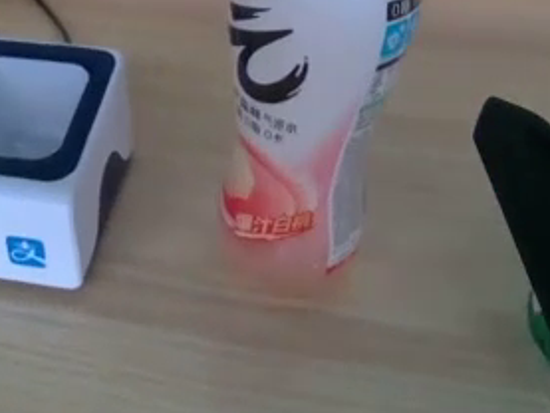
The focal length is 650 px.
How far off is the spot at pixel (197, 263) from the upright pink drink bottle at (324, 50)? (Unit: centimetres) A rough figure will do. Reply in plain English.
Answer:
distance from the upright pink drink bottle at (324, 50) to the spot at pixel (197, 263) is roughly 15 cm
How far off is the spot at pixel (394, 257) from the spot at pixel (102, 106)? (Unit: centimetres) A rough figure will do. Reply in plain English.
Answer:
distance from the spot at pixel (102, 106) to the spot at pixel (394, 257) is roughly 16 cm
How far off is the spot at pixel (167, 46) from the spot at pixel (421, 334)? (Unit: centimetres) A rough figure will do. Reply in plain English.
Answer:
distance from the spot at pixel (421, 334) to the spot at pixel (167, 46) is roughly 27 cm
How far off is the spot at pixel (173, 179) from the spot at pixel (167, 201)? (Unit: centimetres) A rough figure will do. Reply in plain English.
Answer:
distance from the spot at pixel (167, 201) to the spot at pixel (173, 179) is roughly 2 cm
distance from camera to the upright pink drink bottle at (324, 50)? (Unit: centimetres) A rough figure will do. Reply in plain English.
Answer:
The distance between the lens and the upright pink drink bottle at (324, 50) is 21 cm.
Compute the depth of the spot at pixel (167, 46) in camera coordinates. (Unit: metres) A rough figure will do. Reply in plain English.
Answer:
Looking through the camera, the spot at pixel (167, 46) is about 0.46 m away.
